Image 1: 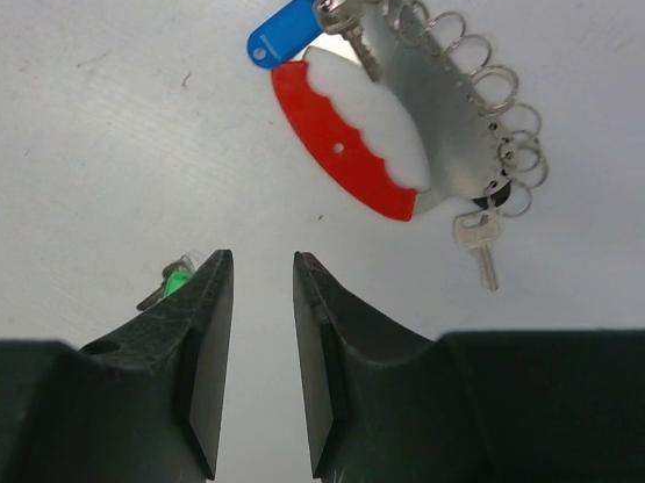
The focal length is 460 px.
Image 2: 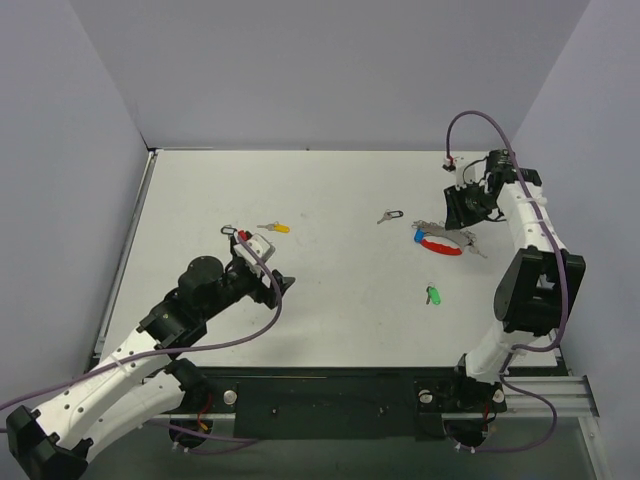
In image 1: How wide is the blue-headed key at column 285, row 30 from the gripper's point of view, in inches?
0.9 inches
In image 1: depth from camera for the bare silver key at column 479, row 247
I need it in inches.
10.6 inches
